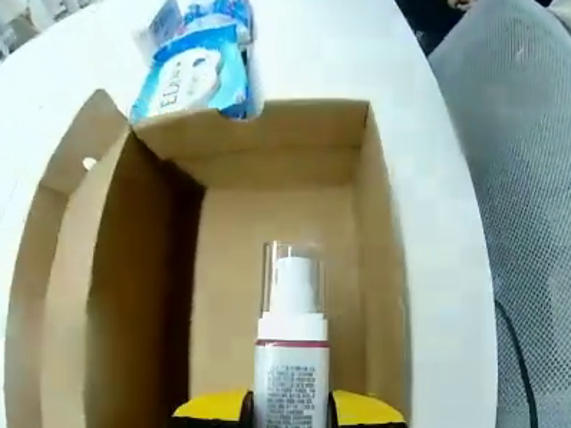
real distance pixel 227,3 to pixel 475,319: 44 cm
pixel 293,333/pixel 333,239 closer to camera: Pixel 293,333
pixel 475,319 depth value: 19 cm
depth reading for pixel 365,308: 19 cm
pixel 383,240 distance to camera: 15 cm
deeper object, pixel 491,293 vs pixel 227,3: Pixel 227,3
range pixel 293,333 to pixel 383,240: 7 cm
